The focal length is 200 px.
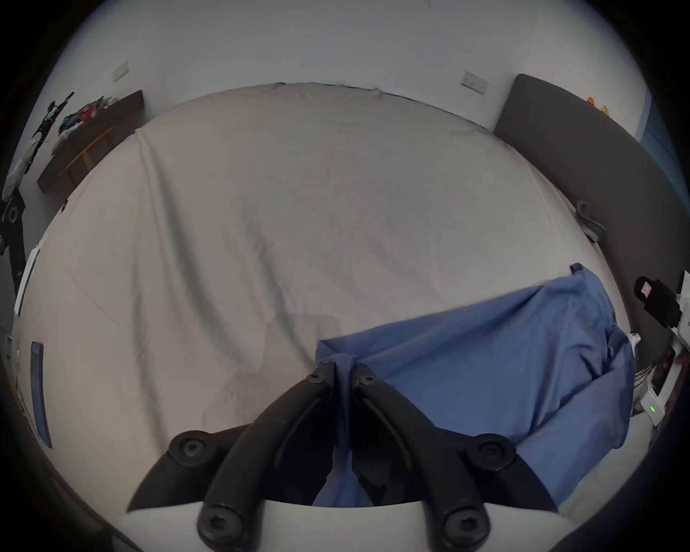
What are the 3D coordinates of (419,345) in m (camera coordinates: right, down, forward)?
(0.051, 0.047, 0.129)

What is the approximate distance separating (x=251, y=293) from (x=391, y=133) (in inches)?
16.00

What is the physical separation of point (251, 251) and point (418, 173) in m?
0.243

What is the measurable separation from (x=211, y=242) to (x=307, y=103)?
0.541 metres

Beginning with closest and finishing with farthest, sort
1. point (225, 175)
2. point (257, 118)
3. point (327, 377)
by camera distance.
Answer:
point (327, 377), point (225, 175), point (257, 118)

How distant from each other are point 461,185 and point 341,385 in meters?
0.320

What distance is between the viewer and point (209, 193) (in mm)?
186

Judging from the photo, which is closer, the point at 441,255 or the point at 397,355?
the point at 397,355

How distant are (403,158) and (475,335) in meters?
0.271

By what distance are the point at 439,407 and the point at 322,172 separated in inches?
10.20

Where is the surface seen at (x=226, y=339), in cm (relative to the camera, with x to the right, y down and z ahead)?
(-7.7, 4.0, 11.4)

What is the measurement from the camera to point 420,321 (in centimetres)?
14.0

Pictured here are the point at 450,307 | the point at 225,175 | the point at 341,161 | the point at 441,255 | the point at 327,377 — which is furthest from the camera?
the point at 341,161

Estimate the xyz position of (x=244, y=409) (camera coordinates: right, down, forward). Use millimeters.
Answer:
(-59, 78, 94)

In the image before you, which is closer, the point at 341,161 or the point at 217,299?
the point at 217,299

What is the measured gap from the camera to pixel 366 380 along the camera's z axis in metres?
0.083

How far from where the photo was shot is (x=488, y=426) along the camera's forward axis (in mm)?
103

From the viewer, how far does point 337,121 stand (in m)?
0.348

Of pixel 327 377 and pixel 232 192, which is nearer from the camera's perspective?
pixel 327 377

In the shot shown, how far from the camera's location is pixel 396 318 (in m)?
0.138

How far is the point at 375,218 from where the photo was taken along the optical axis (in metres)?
0.190

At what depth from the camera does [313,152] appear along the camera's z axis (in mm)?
251

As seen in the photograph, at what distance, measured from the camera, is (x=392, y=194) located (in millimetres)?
217
